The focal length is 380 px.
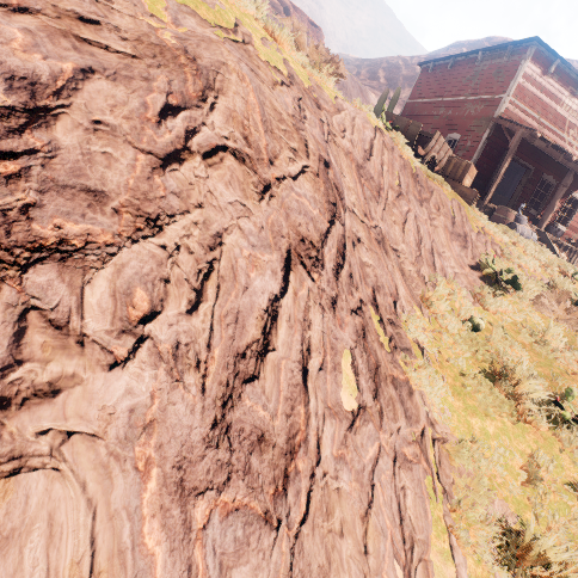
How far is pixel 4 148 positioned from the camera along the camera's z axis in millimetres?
1515

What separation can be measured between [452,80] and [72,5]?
19.1m

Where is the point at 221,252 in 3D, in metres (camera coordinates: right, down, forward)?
(-0.35, -0.20, 2.07)

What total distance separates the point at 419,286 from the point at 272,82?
3427 mm

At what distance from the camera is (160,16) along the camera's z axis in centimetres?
281

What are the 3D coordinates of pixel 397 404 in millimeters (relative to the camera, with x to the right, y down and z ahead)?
(891, 923, 3130)

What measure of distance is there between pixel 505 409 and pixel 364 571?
2.50 m

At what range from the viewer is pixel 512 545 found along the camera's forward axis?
9.45ft

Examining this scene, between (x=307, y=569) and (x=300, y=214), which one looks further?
(x=300, y=214)

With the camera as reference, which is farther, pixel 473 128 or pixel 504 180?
pixel 504 180

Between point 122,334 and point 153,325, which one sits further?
point 153,325

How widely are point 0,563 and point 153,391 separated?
575 mm

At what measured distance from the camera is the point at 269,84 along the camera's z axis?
11.6 feet

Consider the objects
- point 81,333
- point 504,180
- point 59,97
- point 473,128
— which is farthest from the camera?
point 504,180

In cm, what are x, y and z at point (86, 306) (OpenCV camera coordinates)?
(-74, 5, 151)

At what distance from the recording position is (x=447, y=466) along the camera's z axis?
315 cm

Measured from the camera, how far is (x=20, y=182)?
1.51 m

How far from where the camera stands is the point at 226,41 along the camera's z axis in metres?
3.27

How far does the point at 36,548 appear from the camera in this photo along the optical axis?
4.10ft

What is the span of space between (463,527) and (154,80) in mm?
3646

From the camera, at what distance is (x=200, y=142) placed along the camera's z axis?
226 cm

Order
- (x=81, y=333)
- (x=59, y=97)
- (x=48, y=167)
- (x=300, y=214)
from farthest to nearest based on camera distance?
(x=300, y=214) → (x=59, y=97) → (x=48, y=167) → (x=81, y=333)

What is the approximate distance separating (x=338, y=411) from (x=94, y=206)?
1839mm
